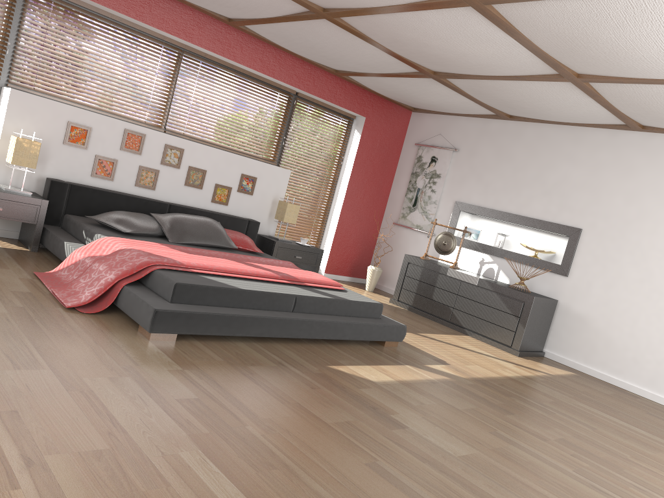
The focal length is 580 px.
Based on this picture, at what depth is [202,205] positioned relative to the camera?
591 centimetres

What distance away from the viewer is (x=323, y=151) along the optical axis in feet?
23.4

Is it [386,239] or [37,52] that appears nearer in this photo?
[37,52]

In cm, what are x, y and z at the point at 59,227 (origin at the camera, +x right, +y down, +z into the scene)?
(-230, -18, 485)

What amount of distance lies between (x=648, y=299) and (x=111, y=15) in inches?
218

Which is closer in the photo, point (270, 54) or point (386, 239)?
point (270, 54)

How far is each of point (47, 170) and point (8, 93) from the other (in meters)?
0.67

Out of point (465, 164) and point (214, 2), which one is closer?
point (214, 2)

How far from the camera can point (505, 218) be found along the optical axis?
6.50m

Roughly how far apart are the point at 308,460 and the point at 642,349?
4.26 metres

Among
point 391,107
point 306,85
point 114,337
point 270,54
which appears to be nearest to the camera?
point 114,337

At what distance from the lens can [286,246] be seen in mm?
6183

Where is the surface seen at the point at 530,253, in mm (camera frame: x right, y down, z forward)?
(2248, 48, 6505)

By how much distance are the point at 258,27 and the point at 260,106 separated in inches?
45.2

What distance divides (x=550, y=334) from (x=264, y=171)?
11.4 ft

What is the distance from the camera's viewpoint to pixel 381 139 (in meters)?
7.49

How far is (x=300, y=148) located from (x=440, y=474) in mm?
5095

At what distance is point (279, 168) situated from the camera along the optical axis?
6422mm

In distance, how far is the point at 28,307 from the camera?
318 centimetres

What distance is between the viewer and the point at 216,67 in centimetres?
601

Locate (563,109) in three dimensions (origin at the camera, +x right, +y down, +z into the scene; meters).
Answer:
(2.11, -1.26, 5.22)

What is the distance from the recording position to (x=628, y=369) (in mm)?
5380

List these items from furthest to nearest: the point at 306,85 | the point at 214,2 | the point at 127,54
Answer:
the point at 306,85 > the point at 127,54 > the point at 214,2
